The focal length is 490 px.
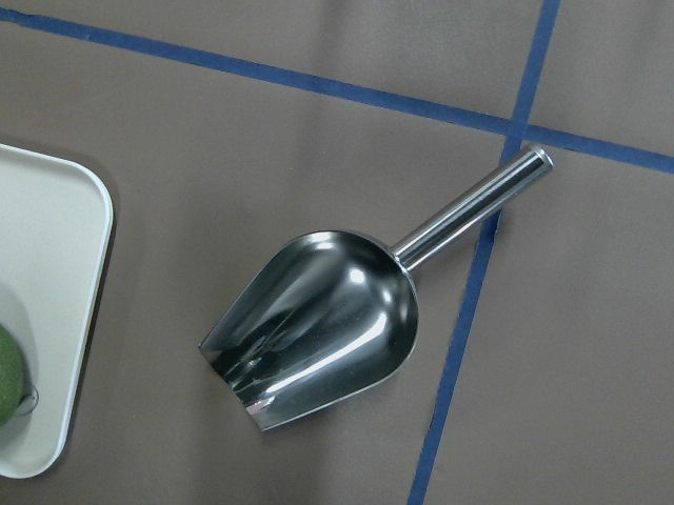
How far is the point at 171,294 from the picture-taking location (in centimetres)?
32.7

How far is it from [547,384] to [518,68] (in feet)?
0.653

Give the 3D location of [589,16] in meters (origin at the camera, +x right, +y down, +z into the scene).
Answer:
(0.152, -0.143, 0.295)

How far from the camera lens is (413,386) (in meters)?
0.317

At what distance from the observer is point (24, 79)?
1.071ft

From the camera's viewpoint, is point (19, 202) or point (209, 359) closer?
point (209, 359)

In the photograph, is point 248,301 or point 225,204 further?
point 225,204

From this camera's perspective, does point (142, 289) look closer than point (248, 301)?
No

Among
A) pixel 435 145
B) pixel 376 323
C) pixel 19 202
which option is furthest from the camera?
pixel 19 202

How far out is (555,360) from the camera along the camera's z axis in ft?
1.013

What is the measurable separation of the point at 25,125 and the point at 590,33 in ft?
1.211

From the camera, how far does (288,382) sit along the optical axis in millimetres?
301

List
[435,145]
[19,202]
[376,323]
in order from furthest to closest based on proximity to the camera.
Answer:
[19,202], [435,145], [376,323]

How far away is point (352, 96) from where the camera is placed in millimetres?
310

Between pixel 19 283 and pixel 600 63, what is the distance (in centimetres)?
40.2

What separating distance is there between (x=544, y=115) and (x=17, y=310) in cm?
37.0

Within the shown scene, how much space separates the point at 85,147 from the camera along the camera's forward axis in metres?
0.325

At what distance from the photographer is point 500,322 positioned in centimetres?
31.0

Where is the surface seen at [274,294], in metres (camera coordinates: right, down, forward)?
(-0.038, 0.026, 0.290)

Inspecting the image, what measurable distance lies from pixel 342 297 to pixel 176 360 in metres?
0.129

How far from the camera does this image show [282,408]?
303 millimetres

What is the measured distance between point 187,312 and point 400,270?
0.494 ft

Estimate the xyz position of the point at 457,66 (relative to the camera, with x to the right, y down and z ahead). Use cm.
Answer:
(7.4, -11.5, 30.3)
